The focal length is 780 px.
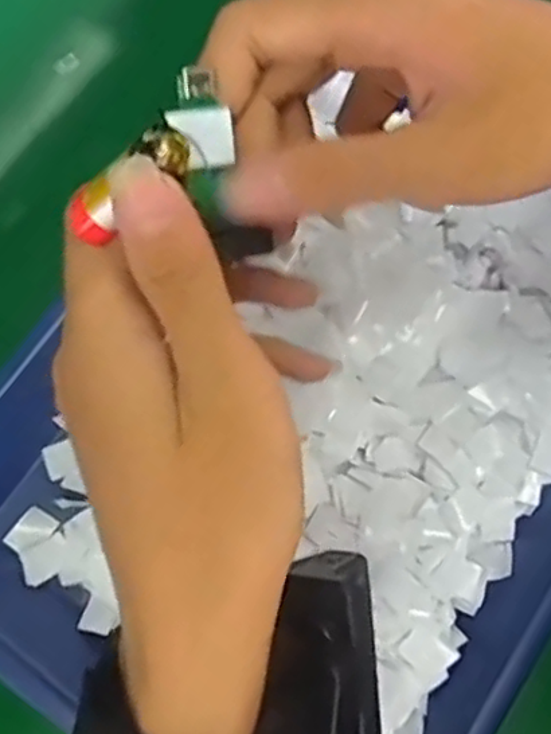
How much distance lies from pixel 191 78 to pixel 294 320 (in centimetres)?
17.9

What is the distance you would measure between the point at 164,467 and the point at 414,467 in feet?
0.596

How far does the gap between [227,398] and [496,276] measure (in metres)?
0.208

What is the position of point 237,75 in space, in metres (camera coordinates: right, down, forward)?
(-0.010, -0.079, 0.201)

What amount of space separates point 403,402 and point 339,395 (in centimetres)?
3.0

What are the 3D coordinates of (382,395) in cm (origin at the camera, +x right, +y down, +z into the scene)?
(5.1, 1.2, 36.4)

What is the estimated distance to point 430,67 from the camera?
0.189 metres

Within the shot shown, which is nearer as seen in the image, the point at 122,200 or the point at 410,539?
the point at 122,200

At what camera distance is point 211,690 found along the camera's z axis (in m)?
0.207

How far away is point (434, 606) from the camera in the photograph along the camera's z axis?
347 mm

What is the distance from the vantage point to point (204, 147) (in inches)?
8.21

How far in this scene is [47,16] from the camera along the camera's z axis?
0.534m

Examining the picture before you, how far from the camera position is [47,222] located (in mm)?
402

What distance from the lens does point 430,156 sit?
195 mm

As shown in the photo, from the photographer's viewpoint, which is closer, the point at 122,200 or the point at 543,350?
the point at 122,200

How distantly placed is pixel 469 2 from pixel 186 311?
0.353 feet

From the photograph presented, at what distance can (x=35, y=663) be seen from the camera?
34.0 centimetres

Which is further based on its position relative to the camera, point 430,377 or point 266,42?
point 430,377

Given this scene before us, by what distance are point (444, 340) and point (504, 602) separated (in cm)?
11.5

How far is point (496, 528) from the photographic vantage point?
0.352 meters

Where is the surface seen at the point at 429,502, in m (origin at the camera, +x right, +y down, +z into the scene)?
(0.069, 0.057, 0.349)
